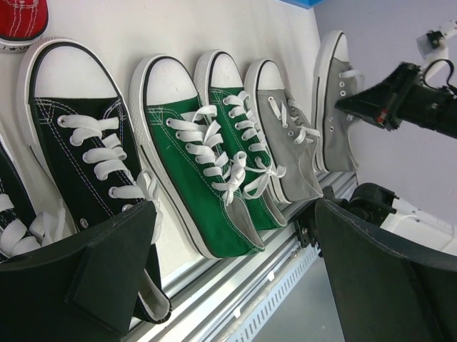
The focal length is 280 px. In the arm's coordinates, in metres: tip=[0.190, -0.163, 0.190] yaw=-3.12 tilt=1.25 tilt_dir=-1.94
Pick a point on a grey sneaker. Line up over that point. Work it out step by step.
Grey sneaker: at (293, 139)
Spot straight below the gripper: (96, 217)
Offset right in the picture: about 0.279 m
Offset up in the picture: about 0.133 m
Picture right, in the arm's axes = (cos(yaw), sin(yaw)) = (cos(-3.12), sin(-3.12)) = (-1.000, -0.022)
Picture up, in the arm's axes = (-sin(yaw), cos(yaw)) = (0.022, -1.000)
Move = offset right * picture right + offset up * picture up = 0.279 * (-1.000, -0.022) + 0.133 * (0.022, -1.000) = (-0.276, -0.139) m
Goal = tip + move = (0.190, -0.163) + (-0.276, -0.139) = (-0.086, -0.302) m
Length of the move = sqrt((-0.276)^2 + (-0.139)^2) = 0.309 m
Lined up before moving (within 0.02 m)? 0.309 >= 0.02, so no
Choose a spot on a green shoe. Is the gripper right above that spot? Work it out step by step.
Green shoe: at (218, 81)
Spot straight below the gripper: (96, 217)
Offset right in the picture: about 0.120 m
Offset up in the picture: about 0.176 m
Picture right, in the arm's axes = (cos(yaw), sin(yaw)) = (cos(-3.12), sin(-3.12)) = (-1.000, -0.022)
Picture up, in the arm's axes = (-sin(yaw), cos(yaw)) = (0.022, -1.000)
Move = offset right * picture right + offset up * picture up = 0.120 * (-1.000, -0.022) + 0.176 * (0.022, -1.000) = (-0.116, -0.179) m
Goal = tip + move = (0.190, -0.163) + (-0.116, -0.179) = (0.074, -0.342) m
Length of the move = sqrt((-0.116)^2 + (-0.179)^2) = 0.213 m
Lined up (within 0.02 m)? 0.213 >= 0.02, so no
